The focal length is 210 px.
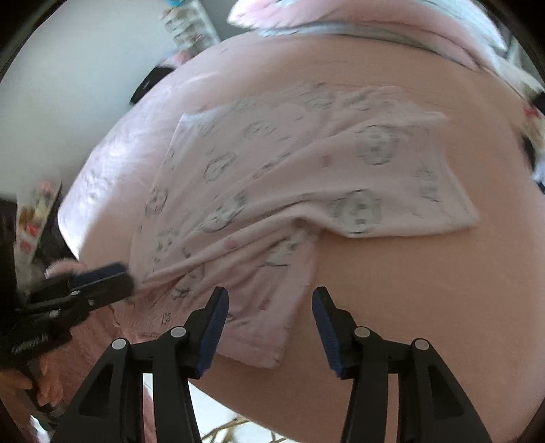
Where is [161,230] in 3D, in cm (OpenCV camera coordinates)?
(-12.4, -0.3, 21.6)

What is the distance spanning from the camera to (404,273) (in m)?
0.131

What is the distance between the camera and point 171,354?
0.060m

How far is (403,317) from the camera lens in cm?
11.8

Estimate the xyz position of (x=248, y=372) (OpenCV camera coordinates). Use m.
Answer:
(-0.016, 0.105, 0.132)

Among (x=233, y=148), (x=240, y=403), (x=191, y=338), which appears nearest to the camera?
(x=191, y=338)

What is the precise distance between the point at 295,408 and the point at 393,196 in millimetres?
183

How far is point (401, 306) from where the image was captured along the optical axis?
12.2cm

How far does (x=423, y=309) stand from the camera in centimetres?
11.4

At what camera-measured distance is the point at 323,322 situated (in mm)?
90

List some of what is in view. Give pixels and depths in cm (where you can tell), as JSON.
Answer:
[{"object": "pink bed", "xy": [426, 290], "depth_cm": 11.9}, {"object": "pink printed garment", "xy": [307, 191]}]

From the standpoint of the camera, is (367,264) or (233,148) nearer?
(367,264)

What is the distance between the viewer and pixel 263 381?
0.126 m

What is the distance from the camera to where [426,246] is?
13.2cm

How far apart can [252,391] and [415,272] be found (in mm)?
151

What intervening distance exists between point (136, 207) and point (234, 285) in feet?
0.666

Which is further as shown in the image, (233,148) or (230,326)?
(233,148)

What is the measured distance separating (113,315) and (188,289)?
0.132 m
